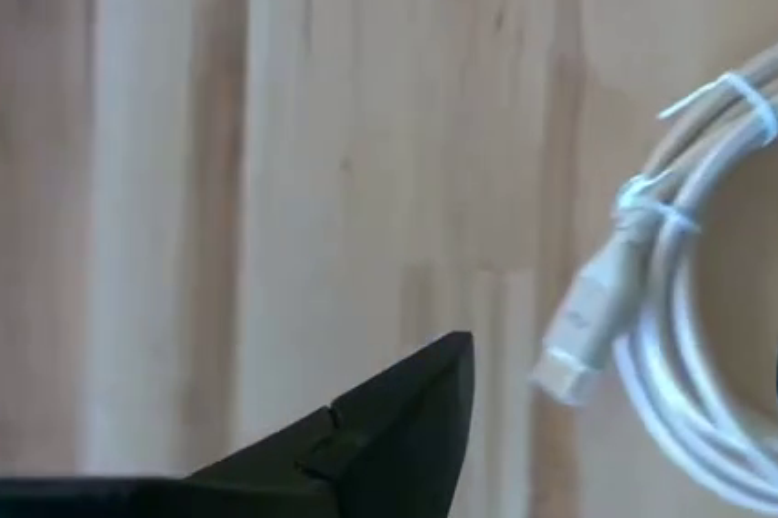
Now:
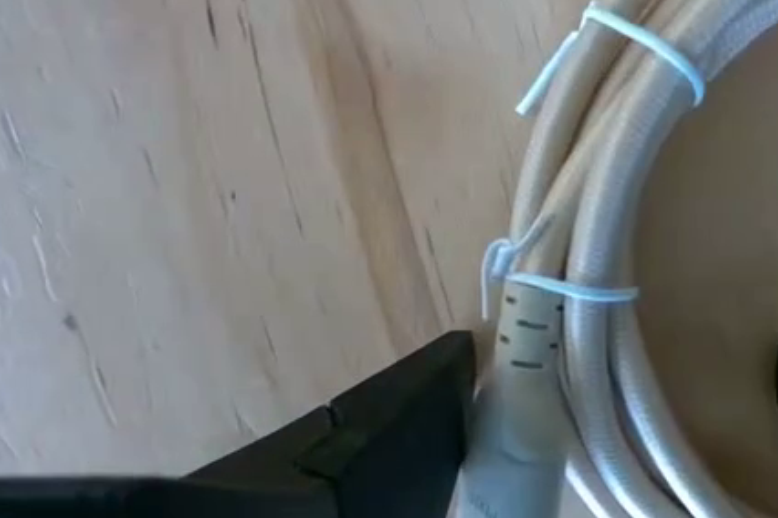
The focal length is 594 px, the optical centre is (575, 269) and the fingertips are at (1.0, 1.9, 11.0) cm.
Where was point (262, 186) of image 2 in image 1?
[501, 133]
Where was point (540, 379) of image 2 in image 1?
[637, 256]
